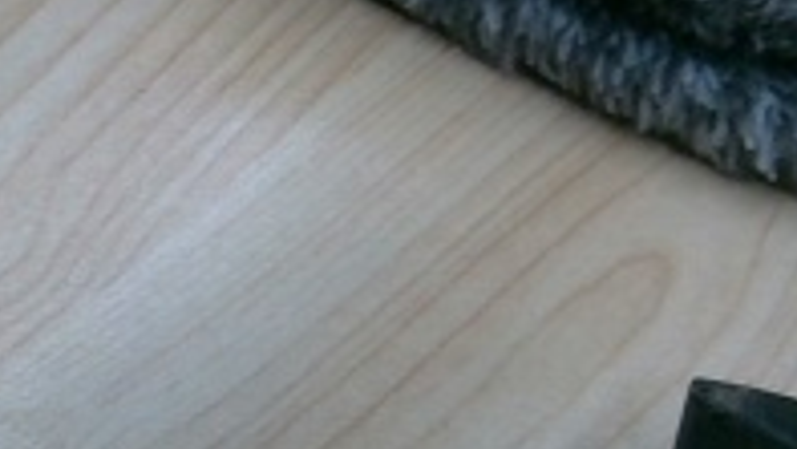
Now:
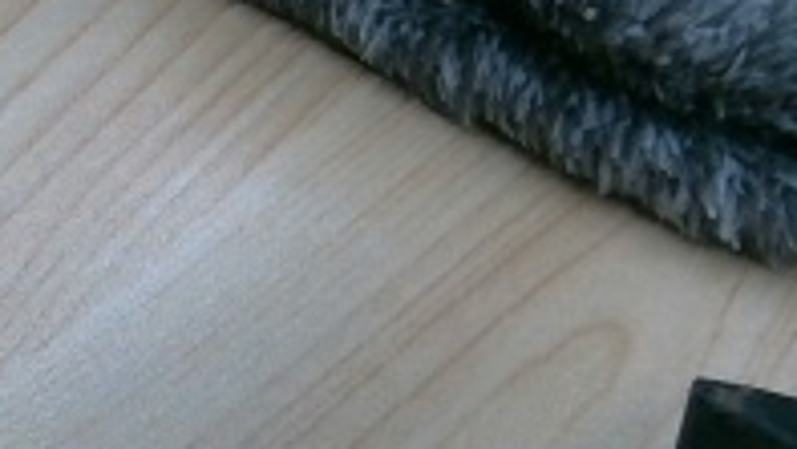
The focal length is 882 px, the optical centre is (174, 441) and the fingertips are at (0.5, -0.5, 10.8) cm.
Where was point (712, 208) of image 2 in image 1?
[750, 140]
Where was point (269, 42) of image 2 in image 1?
out of view
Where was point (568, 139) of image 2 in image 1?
[609, 79]
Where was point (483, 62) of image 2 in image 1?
[525, 6]
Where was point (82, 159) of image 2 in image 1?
[139, 107]
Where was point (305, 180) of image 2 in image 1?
[353, 124]
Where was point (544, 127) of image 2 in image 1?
[585, 68]
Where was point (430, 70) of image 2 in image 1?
[472, 17]
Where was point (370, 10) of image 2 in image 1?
out of view
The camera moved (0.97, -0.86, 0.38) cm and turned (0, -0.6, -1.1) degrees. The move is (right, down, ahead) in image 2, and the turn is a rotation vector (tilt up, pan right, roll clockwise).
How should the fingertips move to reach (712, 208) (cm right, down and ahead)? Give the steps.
In image 1: (750, 140)
Lens distortion: small
With the camera's turn undone = (750, 140) rotated by (0, 0.6, 1.1) degrees = (769, 149)
Parallax in y = 149 - 208 = -59 px
Pixels from centre = 149 - 441 = -292 px
Depth = (focal length * move down - pixels from centre * move ahead) / parallax = (882 * (-0.86) - (-292) * 0.38) / (-59) = (-758.52 - (-110.96)) / (-59) = -647.56 / (-59) = 11.0 cm
Right of the camera = (x - centre x) * depth / focal length = (712 - 174) * 11.0 / 882 = 6.7 cm
Down from the camera = (y - centre y) * depth / focal length = (208 - 441) * 11.0 / 882 = -2.9 cm
From the fingertips = (right, down, depth) - fingertips = (6.7, -2.9, 11.0) - (0.5, -0.5, 10.8) = (6.2, -2.4, 0.2) cm
Is that point where the fingertips would close? no
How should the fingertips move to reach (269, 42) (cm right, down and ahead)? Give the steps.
In image 1: out of view, so can't triangulate
Estimated depth ~ 12.9 cm
Right of the camera = (x - centre x) * depth / focal length = (269 - 174) * 12.9 / 882 = 1.4 cm
Down from the camera = (y - centre y) * depth / focal length = (42 - 441) * 12.9 / 882 = -5.8 cm
From the fingertips = (right, down, depth) - fingertips = (1.4, -5.8, 12.9) - (0.5, -0.5, 10.8) = (0.9, -5.3, 2.1) cm
Is that point where the fingertips would close? no
